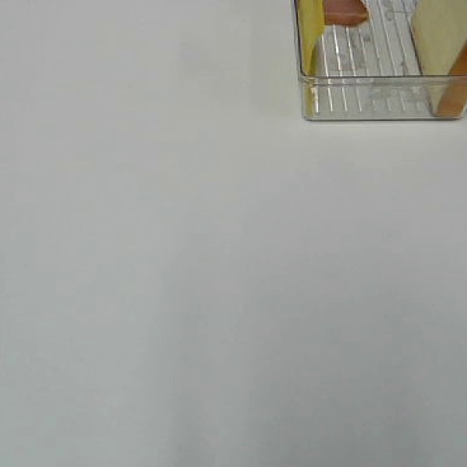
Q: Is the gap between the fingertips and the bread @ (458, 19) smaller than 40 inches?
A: Yes.
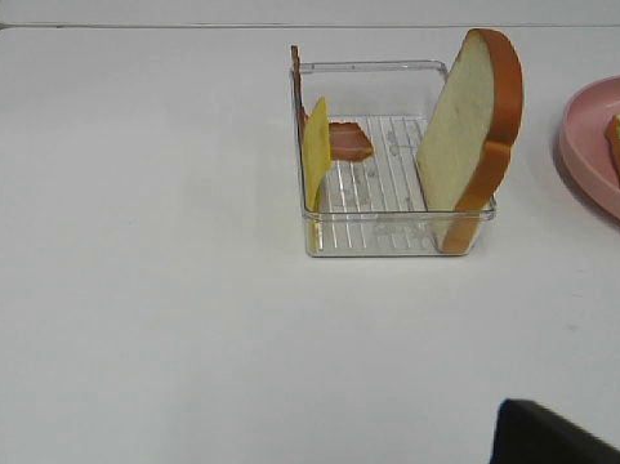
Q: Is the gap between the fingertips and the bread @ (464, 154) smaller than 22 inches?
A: Yes.
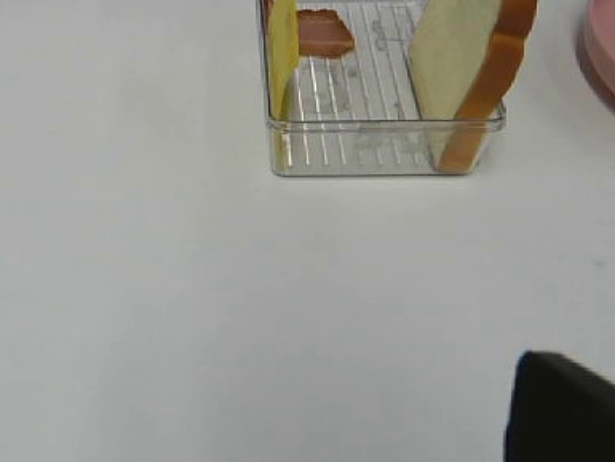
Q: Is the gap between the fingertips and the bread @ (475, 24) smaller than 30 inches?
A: Yes.
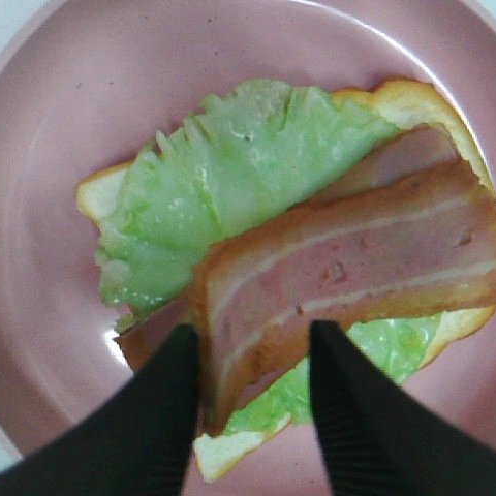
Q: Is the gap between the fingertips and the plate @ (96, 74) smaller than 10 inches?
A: Yes.
